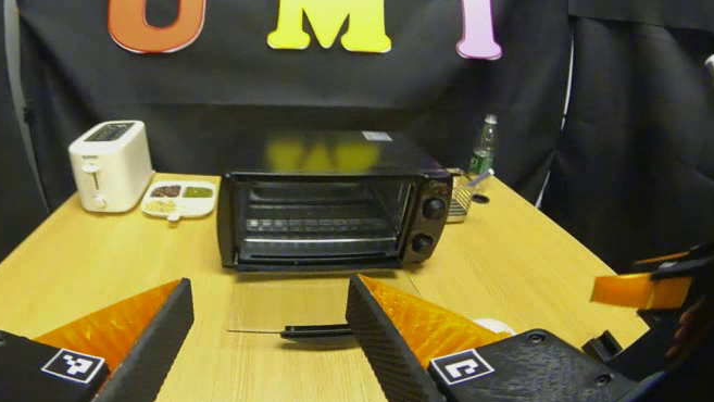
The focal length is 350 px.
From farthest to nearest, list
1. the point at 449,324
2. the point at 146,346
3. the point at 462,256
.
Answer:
1. the point at 462,256
2. the point at 449,324
3. the point at 146,346

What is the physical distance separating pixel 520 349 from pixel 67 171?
3.270 feet

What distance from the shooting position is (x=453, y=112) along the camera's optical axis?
0.93 metres

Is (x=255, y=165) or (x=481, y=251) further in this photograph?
(x=481, y=251)

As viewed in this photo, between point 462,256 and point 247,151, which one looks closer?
point 247,151

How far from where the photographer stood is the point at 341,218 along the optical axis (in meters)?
0.55

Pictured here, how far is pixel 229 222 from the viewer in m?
0.42

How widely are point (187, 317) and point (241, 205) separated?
0.31 metres

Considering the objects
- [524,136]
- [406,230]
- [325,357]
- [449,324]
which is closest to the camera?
[449,324]

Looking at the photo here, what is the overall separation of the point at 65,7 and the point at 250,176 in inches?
28.01

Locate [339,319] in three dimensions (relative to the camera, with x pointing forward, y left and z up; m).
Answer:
(0.421, 0.015, -0.173)

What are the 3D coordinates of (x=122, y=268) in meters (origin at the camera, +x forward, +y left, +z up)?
(0.409, 0.323, -0.129)

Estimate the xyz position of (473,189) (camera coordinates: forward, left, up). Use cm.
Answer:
(66.7, -23.2, 1.7)

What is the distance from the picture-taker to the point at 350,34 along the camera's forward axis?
0.77 metres

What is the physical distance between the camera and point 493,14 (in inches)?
32.47

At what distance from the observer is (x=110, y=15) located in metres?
0.55

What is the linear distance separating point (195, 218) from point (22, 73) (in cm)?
62.1

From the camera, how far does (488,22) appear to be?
2.737 feet

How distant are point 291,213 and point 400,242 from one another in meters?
0.18

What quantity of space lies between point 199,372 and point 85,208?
0.43 metres

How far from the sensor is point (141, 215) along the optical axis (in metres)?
0.54

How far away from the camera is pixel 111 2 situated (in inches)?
20.85

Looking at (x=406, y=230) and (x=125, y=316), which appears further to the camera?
(x=406, y=230)
